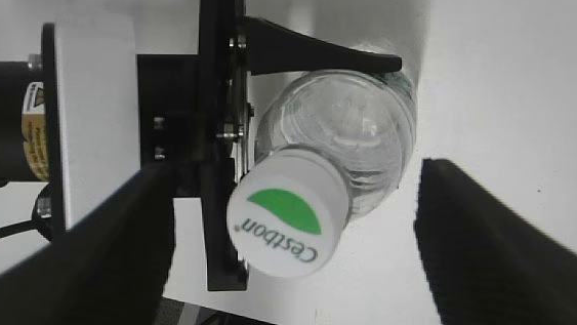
Camera-wise, the bottle located at (336, 136) or the cap located at (289, 208), which is closer? Format: JSON
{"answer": "cap"}

teleop here, will the bottle located at (336, 136) fit between the pads at 130 millimeters open? Format: JSON
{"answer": true}

Width of the cap located at (289, 208) please. In mm, please. Format: JSON
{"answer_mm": 36}

